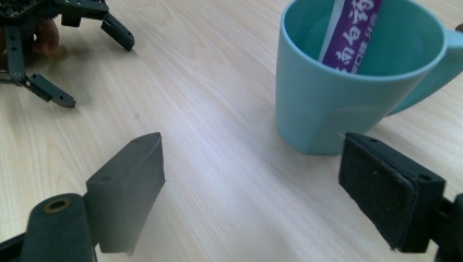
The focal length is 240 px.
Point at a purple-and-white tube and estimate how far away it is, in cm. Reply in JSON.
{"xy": [354, 14], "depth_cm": 13.3}
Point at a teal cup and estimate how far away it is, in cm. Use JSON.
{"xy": [333, 102], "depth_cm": 13.0}
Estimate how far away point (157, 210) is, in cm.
18.3
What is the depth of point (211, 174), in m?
0.20
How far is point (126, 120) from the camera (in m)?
0.23
